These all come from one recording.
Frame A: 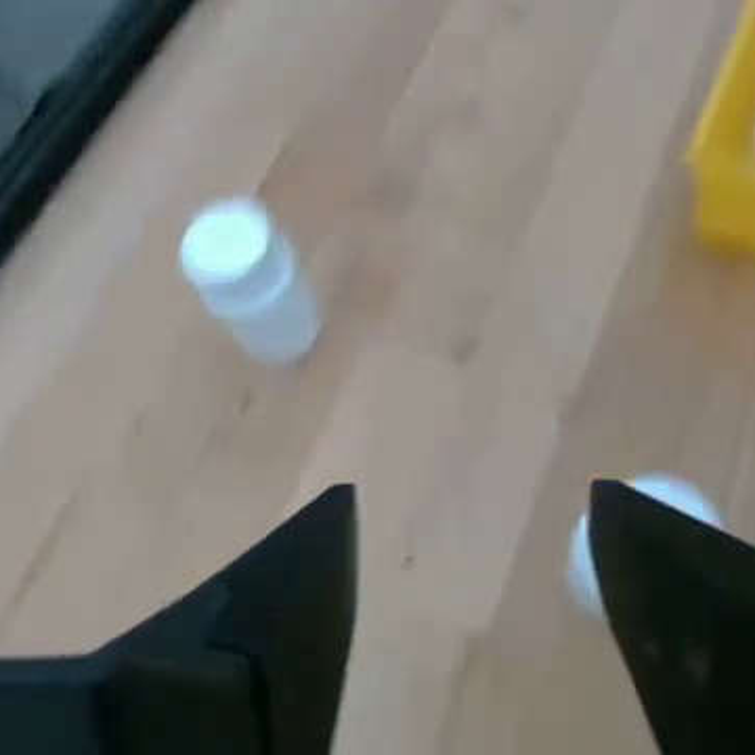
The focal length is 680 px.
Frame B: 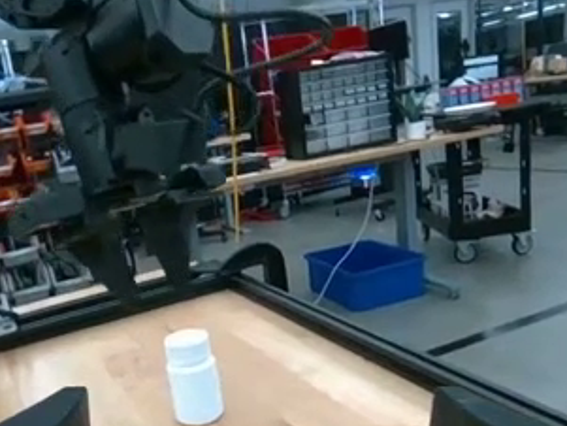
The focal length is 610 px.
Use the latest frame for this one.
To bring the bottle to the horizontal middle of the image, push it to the right.
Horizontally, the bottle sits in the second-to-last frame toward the left.
